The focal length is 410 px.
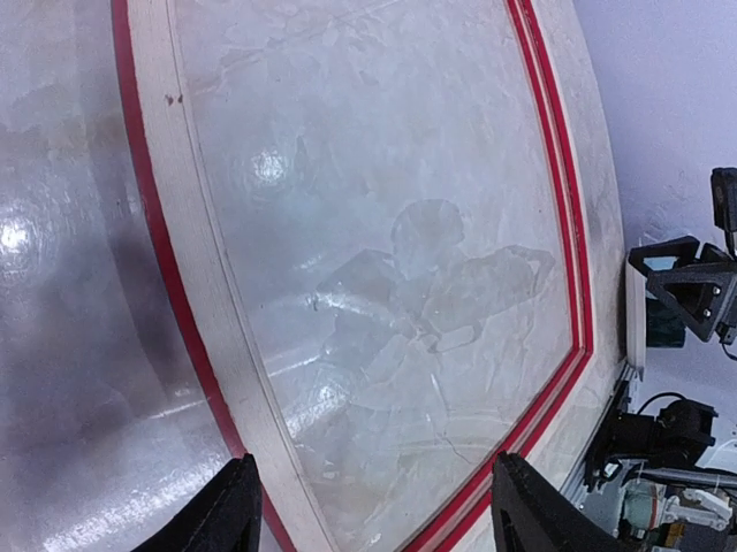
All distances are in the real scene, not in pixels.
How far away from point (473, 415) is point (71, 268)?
21.9cm

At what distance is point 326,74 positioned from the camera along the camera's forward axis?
156 millimetres

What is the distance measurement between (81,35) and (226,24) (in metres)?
0.054

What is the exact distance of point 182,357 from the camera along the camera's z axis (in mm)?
118

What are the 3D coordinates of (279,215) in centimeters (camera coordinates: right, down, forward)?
(-3.2, -2.2, 14.3)

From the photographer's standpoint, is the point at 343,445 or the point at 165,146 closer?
the point at 165,146

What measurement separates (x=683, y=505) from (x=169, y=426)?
158.0cm

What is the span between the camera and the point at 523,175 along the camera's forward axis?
0.278 meters

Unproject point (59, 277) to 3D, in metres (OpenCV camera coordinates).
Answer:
(-0.087, 0.000, 0.092)

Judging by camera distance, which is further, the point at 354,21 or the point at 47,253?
the point at 354,21

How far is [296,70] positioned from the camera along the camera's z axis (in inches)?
5.75

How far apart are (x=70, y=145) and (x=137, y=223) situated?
0.107ft

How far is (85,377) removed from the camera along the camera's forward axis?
0.096 metres

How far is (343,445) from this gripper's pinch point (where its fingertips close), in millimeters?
72

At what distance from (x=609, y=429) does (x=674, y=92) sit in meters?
0.514

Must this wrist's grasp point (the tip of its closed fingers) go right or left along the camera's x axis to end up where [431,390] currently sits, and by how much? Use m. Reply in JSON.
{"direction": "right", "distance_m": 0.030}

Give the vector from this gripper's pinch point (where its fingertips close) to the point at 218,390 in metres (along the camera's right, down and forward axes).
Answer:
(-0.044, -0.018, 0.013)

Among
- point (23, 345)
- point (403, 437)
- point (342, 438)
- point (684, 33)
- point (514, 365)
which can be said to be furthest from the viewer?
point (684, 33)

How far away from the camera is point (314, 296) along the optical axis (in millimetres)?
153

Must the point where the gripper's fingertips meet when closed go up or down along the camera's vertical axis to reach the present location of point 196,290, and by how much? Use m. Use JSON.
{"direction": "up", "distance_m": 0.047}

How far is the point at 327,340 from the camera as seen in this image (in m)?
0.157

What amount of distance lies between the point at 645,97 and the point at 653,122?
0.043m

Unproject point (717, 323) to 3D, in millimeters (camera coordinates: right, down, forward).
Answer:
(308, 41, 265)

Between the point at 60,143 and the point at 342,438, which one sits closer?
the point at 60,143

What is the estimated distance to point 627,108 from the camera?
0.525 metres

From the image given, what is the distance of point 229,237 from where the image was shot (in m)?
0.129

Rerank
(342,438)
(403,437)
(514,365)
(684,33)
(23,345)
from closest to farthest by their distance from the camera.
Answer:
(23,345), (342,438), (403,437), (514,365), (684,33)
